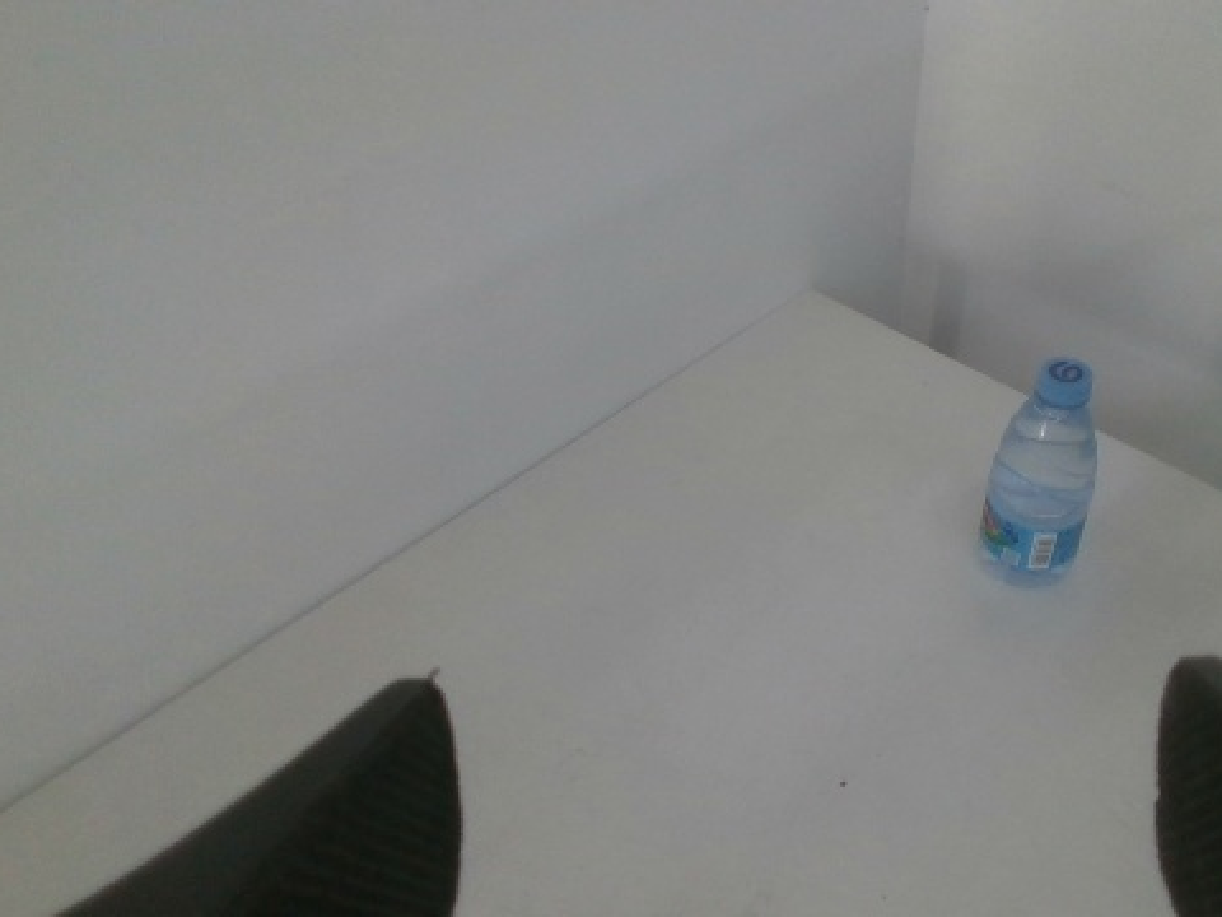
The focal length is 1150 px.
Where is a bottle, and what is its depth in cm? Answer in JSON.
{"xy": [1037, 477], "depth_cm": 66.9}
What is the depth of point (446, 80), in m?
0.63
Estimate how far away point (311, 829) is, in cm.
8.7
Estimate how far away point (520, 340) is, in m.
0.78
